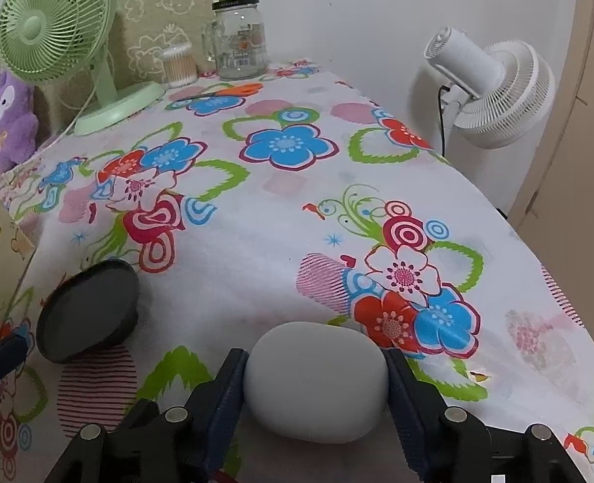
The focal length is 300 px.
> Which one is more distant from the lens: point (145, 311) or point (455, 215)?
point (455, 215)
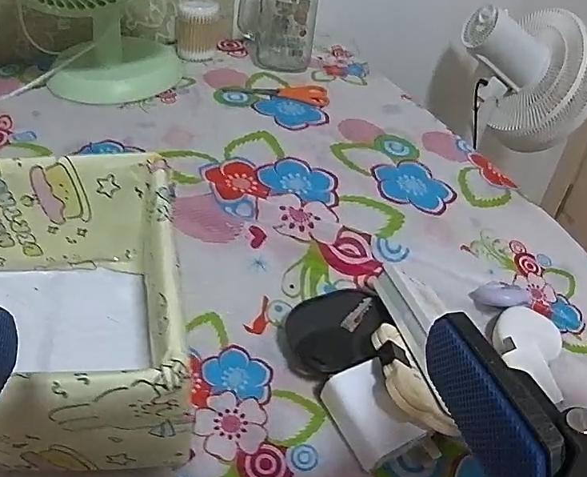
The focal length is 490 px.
> Which one is more distant from the lens: point (437, 162) or point (329, 203)?
point (437, 162)
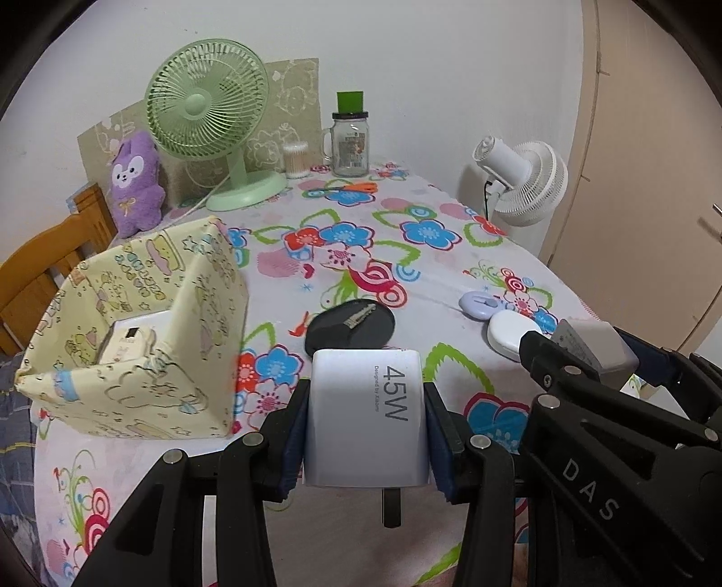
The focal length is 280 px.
> Which one is more distant from the lens: point (410, 399) or point (575, 156)?
point (575, 156)
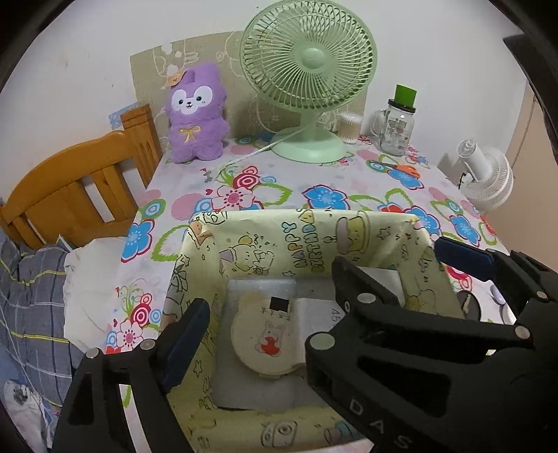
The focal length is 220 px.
> Which one is more distant from the lens: point (440, 142) or point (211, 391)?
point (440, 142)
